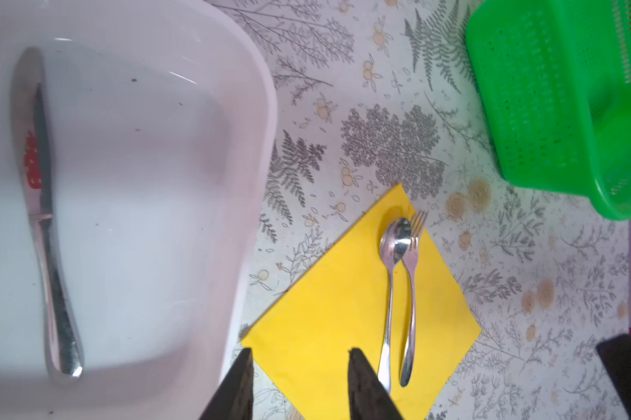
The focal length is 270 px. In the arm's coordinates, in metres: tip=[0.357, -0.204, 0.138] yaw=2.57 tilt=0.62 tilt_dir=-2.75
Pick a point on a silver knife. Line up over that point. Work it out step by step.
Silver knife: at (27, 109)
Where the gripper would land: (237, 283)
Offset right in the image ≈ -0.126 m
Offset up in the image ≈ 0.108 m
Image right, in the arm's axes = (cos(yaw), sin(yaw)) = (cos(2.57), sin(2.57)) = (-0.841, 0.541)
Image up, in the arm's axes = (-sin(yaw), cos(yaw)) = (-0.541, -0.841)
Move = offset right × image right + offset up × image up = -0.126 × (-0.841, 0.541) + 0.108 × (-0.541, -0.841) = (0.048, -0.159) m
Target = tip + move = (0.357, -0.204) + (0.048, -0.159) = (0.405, -0.363) m
Length of the move = √(0.048² + (-0.159)²) = 0.166 m
Already lined up (within 0.02 m)? 0.166 ≥ 0.02, so no
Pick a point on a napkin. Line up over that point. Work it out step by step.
Napkin: at (328, 315)
Where the gripper would land: (237, 283)
Offset right in the image ≈ 0.080 m
Offset up in the image ≈ -0.034 m
Image right, in the arm's axes = (cos(yaw), sin(yaw)) = (cos(2.57), sin(2.57)) = (-0.841, 0.541)
Image up, in the arm's axes = (-sin(yaw), cos(yaw)) = (-0.541, -0.841)
Move = offset right × image right + offset up × image up = 0.080 × (-0.841, 0.541) + (-0.034) × (-0.541, -0.841) = (-0.049, 0.072) m
Target = tip + move = (0.357, -0.204) + (-0.049, 0.072) = (0.308, -0.132) m
Length of the move = √((-0.049)² + 0.072²) = 0.087 m
Already lined up (within 0.02 m)? 0.087 ≥ 0.02, so no
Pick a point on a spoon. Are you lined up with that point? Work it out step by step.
Spoon: at (396, 239)
Where the gripper would land: (237, 283)
Offset right in the image ≈ 0.141 m
Offset up in the image ≈ 0.028 m
Image right, in the arm's axes = (cos(yaw), sin(yaw)) = (cos(2.57), sin(2.57)) = (-0.841, 0.541)
Image up, in the arm's axes = (-sin(yaw), cos(yaw)) = (-0.541, -0.841)
Move = offset right × image right + offset up × image up = 0.141 × (-0.841, 0.541) + 0.028 × (-0.541, -0.841) = (-0.134, 0.053) m
Target = tip + move = (0.357, -0.204) + (-0.134, 0.053) = (0.223, -0.151) m
Length of the move = √((-0.134)² + 0.053²) = 0.144 m
Lined up (within 0.02 m)? 0.144 ≥ 0.02, so no
